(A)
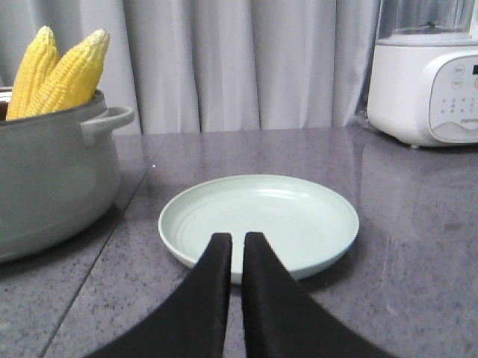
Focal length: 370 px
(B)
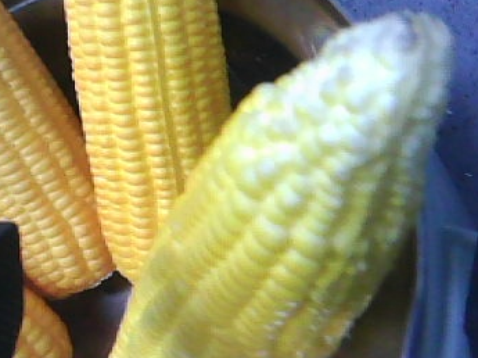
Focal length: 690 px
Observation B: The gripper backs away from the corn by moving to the right.
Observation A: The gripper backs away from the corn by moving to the right.
